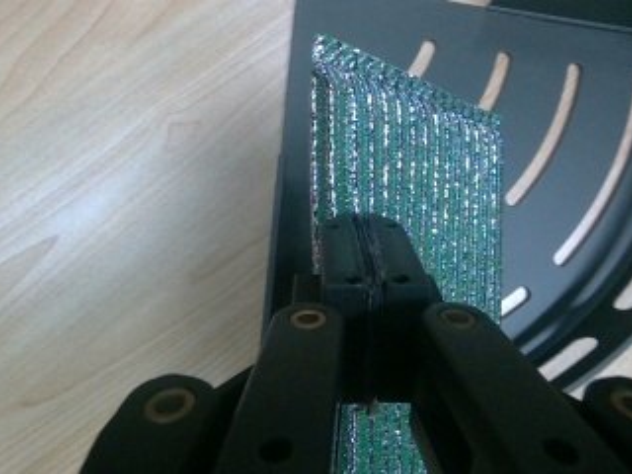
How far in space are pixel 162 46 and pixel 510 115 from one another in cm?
17.8

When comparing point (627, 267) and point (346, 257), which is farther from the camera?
point (627, 267)

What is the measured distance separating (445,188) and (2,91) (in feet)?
0.663

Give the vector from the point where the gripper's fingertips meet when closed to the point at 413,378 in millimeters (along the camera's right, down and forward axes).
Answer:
(8, 21, -30)

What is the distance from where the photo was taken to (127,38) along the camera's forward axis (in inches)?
8.00

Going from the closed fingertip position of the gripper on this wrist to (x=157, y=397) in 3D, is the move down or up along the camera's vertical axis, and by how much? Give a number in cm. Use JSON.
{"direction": "down", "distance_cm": 1.6}

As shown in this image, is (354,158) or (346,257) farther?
(354,158)

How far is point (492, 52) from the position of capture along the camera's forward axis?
22.3cm

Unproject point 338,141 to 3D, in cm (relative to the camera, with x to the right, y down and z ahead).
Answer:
(0.7, -2.8, 12.6)

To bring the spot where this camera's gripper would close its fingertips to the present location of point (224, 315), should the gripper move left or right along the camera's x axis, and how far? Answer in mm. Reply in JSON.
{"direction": "left", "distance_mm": 54}

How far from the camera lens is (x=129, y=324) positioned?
0.644 feet

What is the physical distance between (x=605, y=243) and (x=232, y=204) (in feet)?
0.636

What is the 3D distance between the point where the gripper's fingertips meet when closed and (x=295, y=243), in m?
0.096

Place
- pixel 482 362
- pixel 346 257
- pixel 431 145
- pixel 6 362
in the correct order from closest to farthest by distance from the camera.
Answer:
pixel 482 362 → pixel 346 257 → pixel 431 145 → pixel 6 362

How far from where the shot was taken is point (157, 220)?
200mm

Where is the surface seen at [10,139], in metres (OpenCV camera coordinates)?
(-0.140, -0.045, 0.195)

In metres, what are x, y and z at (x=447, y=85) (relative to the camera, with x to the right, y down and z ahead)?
(0.068, -0.078, 0.219)

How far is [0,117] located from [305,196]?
144 mm

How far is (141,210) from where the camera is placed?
199 mm

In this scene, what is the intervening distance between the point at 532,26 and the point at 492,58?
2.9 centimetres

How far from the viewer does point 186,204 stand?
202mm

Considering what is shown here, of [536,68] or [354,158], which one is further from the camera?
[536,68]

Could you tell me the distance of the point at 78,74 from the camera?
0.655 ft

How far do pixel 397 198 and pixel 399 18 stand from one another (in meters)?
0.124

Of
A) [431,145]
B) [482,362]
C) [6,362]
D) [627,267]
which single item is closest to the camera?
[482,362]

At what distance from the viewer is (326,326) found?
7.2 centimetres

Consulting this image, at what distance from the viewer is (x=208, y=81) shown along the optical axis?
206 mm
